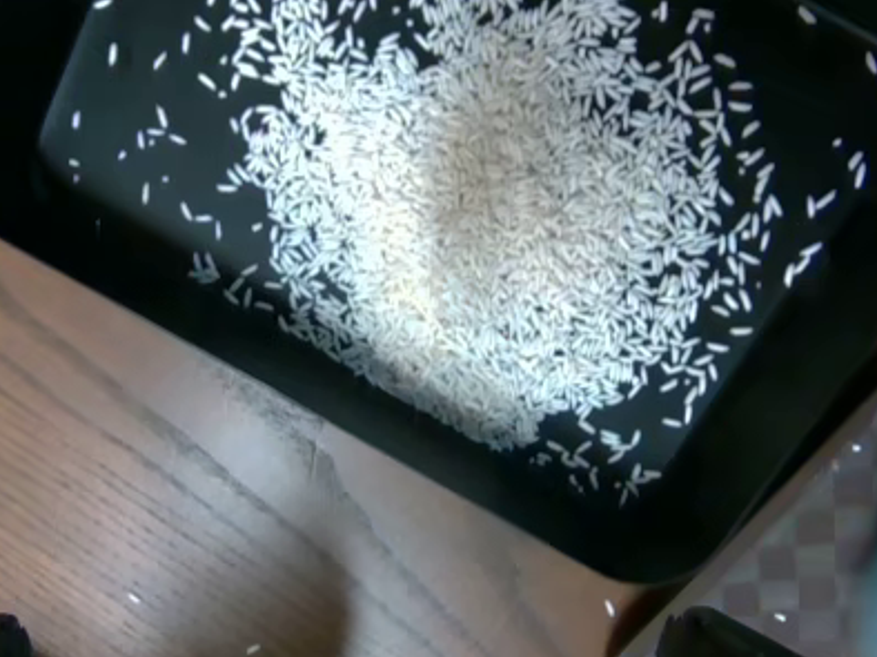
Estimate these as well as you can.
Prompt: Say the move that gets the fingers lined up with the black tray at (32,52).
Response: 4.0 inches to the left, 2.7 inches up

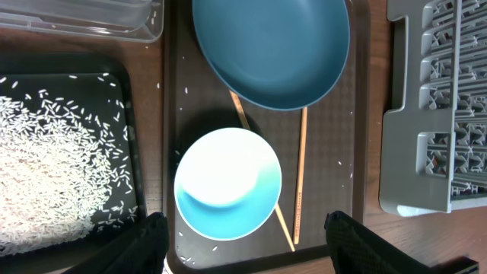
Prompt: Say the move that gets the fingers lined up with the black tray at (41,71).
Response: 7.6 inches to the left, 1.0 inches up

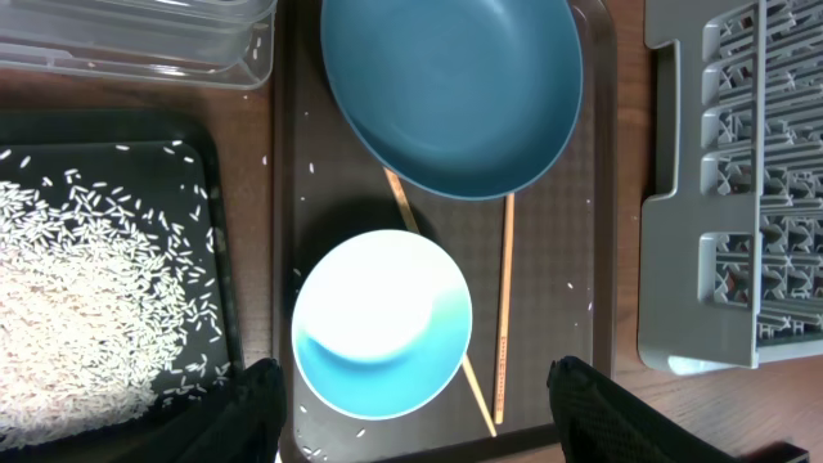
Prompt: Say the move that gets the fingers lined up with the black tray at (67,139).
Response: 7.8 inches to the left, 0.6 inches up

